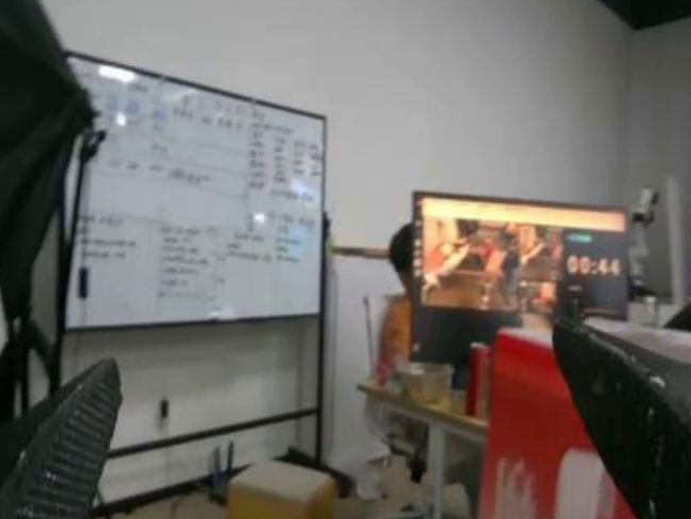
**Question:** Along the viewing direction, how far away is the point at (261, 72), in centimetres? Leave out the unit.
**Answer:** 280.0

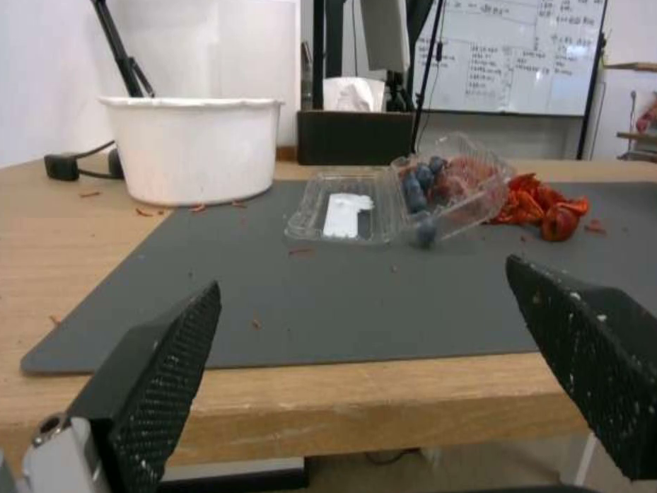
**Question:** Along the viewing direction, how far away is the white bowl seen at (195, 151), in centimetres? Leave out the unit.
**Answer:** 38.5

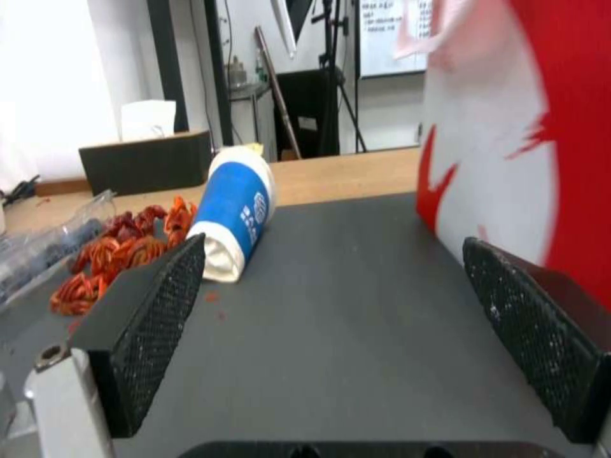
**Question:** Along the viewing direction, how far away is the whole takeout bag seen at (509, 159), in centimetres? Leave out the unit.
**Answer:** 19.8

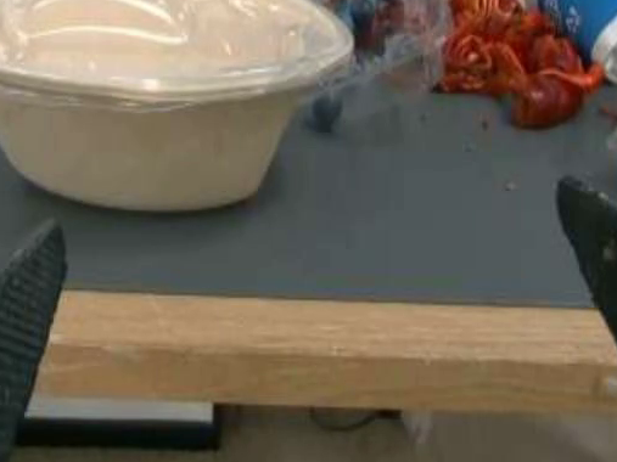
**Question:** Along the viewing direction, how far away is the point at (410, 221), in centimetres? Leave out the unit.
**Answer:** 30.7

